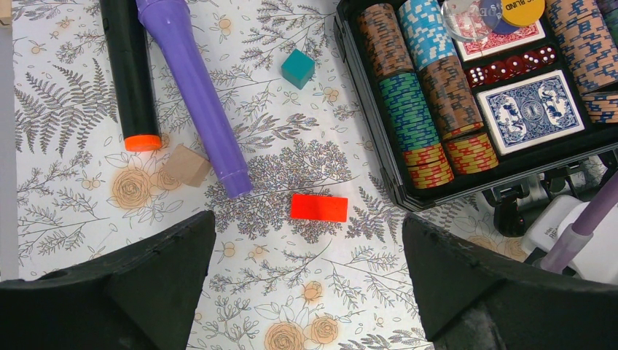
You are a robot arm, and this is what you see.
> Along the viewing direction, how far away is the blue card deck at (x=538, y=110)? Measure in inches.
About 12.2 inches.
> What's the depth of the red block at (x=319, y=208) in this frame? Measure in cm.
About 30.8 centimeters.
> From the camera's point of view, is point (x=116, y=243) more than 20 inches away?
No.
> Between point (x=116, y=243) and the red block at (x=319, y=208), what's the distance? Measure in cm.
About 21.0 centimeters.
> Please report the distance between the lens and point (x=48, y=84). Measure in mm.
About 334 millimeters.
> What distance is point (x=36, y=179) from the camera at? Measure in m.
About 0.323 meters.
